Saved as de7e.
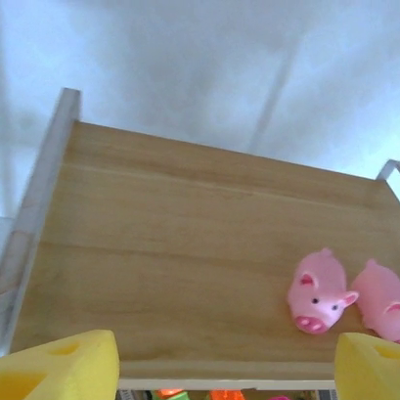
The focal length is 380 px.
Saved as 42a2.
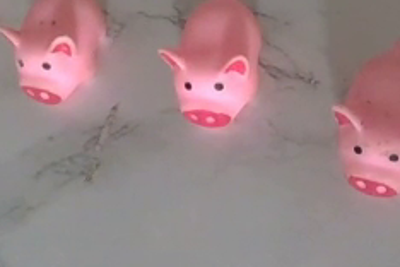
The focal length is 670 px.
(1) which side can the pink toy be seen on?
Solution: right
